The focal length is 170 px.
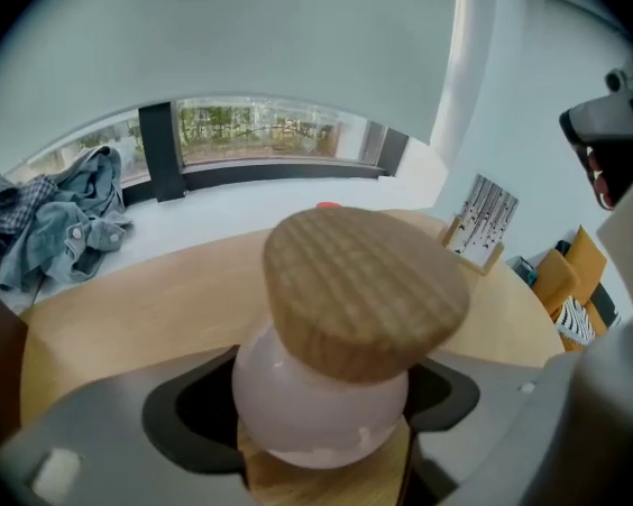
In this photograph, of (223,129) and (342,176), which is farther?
(342,176)

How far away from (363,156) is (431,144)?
0.359 meters

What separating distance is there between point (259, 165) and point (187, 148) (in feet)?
0.852

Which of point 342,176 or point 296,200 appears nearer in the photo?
point 296,200

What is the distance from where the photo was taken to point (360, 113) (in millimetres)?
406

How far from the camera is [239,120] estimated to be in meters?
0.489

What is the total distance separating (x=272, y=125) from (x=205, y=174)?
0.333 metres

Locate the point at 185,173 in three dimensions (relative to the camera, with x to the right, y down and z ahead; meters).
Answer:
(-0.361, -0.226, 0.382)

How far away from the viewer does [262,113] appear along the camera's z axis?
20.13 inches

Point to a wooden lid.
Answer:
(364, 291)

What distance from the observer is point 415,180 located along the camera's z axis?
722mm

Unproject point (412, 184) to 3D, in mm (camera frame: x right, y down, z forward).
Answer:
(469, -341, 742)

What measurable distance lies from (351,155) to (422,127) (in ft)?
1.264

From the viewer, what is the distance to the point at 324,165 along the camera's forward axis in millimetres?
623

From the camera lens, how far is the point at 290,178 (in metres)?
0.567

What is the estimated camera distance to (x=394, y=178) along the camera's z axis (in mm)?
798

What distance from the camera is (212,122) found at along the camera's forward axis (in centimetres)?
44.3

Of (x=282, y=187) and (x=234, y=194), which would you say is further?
(x=282, y=187)
